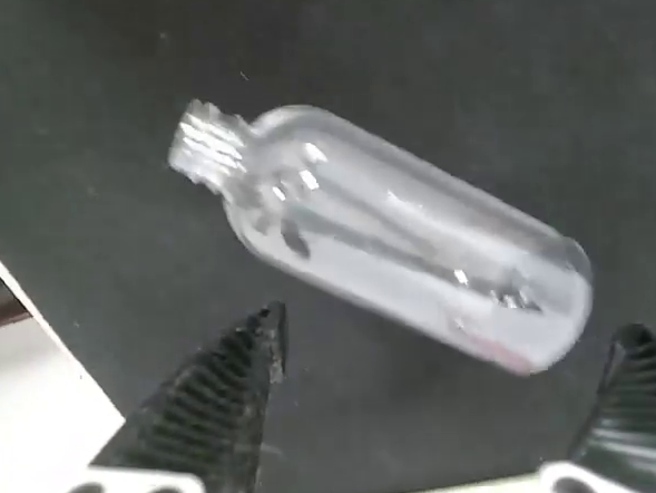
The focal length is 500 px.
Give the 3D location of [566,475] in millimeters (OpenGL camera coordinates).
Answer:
(35, -34, -76)

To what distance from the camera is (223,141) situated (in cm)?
14.7

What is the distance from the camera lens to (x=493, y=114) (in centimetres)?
14.8

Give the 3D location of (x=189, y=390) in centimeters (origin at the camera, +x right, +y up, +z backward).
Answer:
(-2.6, -2.7, -9.6)

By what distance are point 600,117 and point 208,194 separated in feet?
0.395

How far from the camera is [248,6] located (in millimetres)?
131

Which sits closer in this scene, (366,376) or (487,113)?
(487,113)

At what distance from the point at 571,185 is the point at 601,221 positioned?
0.019 metres

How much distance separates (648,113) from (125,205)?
0.528ft

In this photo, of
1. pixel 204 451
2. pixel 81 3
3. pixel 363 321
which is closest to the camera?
pixel 204 451

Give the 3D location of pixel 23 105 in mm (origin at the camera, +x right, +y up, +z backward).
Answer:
(-85, 40, -143)

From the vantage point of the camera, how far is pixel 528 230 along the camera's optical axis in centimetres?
16.6

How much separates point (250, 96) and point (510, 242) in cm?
9.4

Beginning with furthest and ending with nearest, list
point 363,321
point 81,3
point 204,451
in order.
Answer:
point 363,321
point 81,3
point 204,451

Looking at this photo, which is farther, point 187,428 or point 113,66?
point 113,66

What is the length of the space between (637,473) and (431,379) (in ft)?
0.420

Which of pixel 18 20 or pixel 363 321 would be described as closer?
pixel 18 20

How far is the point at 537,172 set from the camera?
6.24 inches

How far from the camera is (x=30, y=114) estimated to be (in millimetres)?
144

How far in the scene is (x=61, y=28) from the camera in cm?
13.3

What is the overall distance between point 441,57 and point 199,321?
0.121 meters

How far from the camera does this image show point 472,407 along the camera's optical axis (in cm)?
21.3

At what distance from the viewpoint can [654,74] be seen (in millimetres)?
144
